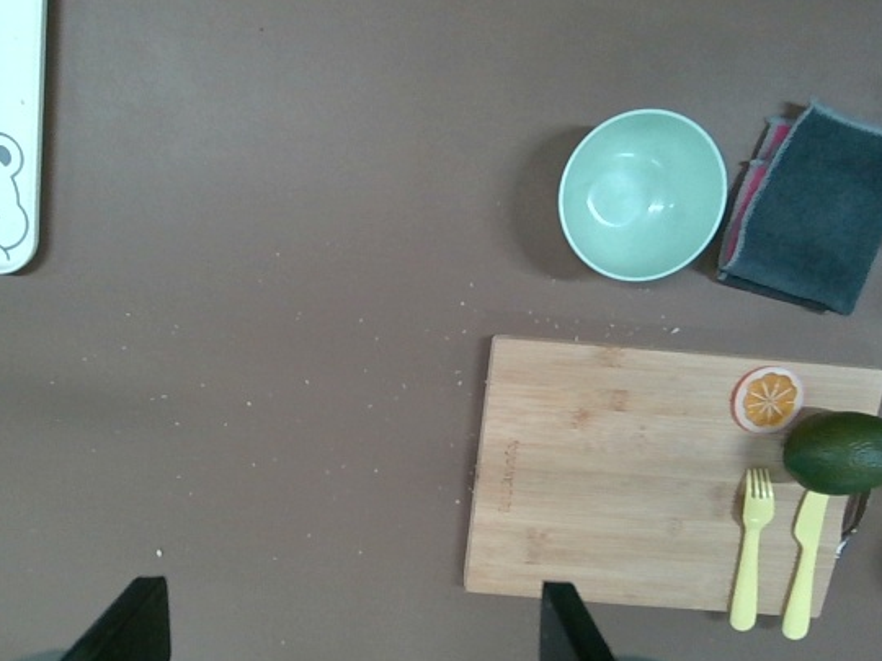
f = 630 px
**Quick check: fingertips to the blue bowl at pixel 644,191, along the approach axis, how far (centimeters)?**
33.8 centimeters

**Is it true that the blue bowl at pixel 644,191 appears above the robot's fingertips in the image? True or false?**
True

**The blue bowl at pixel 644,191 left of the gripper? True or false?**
False

